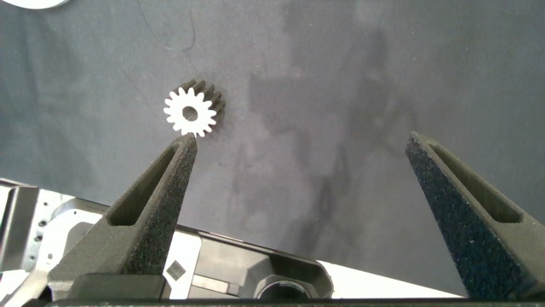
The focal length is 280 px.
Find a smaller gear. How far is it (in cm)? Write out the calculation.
Position in the image: (196, 103)
Edges: (170, 93), (216, 122)
Size in pixels = √((216 - 170)² + (122 - 93)²) = 54 px
Physical size ≈ 4.8 cm
Distance from the camera = focal length × physical size / size in pixels = 280 × 4.8 / 54 = 24.9 cm
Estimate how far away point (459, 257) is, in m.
0.090
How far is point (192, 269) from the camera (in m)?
0.446
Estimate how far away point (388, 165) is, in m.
0.291
